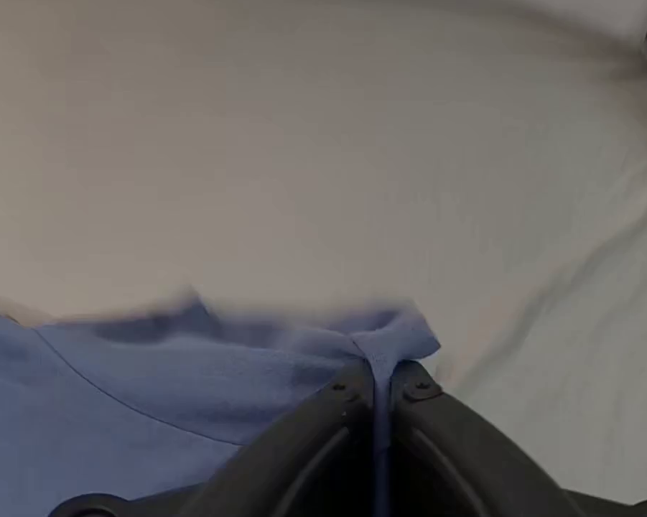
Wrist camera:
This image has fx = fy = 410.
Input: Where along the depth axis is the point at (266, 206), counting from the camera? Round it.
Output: about 37 centimetres
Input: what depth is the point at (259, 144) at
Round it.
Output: about 42 centimetres
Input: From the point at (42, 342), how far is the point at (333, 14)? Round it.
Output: about 66 centimetres
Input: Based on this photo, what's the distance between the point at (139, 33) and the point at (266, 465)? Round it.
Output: about 70 centimetres
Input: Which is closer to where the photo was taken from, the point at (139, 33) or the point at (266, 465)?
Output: the point at (266, 465)
